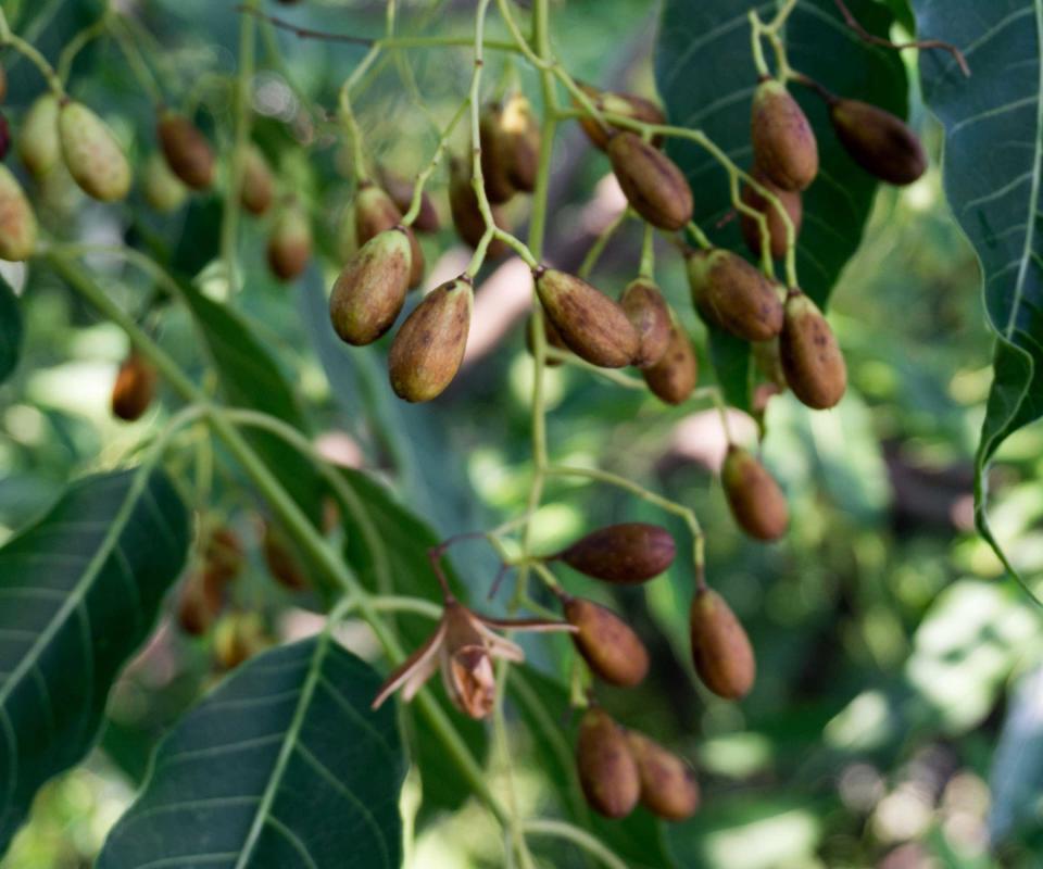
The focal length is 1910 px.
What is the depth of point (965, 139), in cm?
27.9
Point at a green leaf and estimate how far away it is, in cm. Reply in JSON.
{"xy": [409, 575], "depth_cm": 36.2}
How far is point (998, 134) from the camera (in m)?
0.279
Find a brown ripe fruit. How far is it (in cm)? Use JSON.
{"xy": [431, 342], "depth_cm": 26.5}
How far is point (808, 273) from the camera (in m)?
0.305
